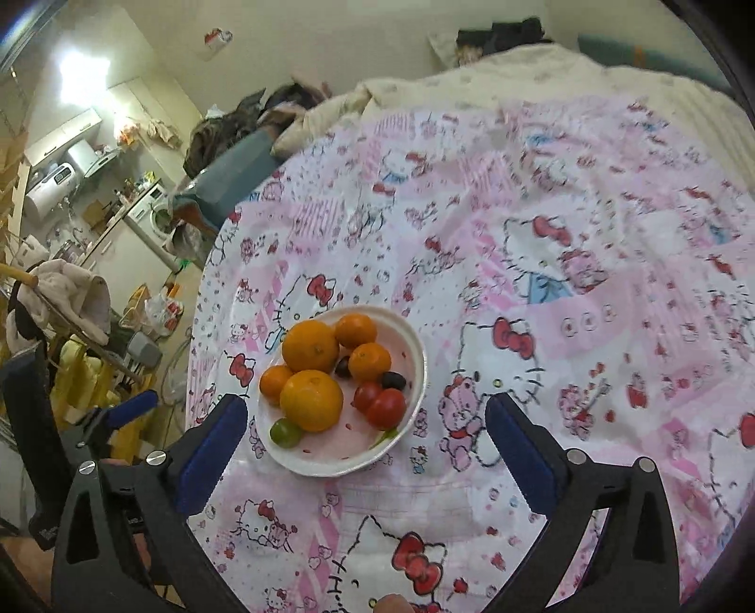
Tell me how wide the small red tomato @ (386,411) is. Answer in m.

It's about 0.038m across.

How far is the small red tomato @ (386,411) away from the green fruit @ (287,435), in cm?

Just about 10.2cm.

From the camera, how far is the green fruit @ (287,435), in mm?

The camera is 257mm from the green fruit @ (287,435).

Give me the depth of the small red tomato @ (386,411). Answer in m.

The camera is 0.234m from the small red tomato @ (386,411).

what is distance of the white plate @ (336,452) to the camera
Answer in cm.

The depth is 25.4cm.

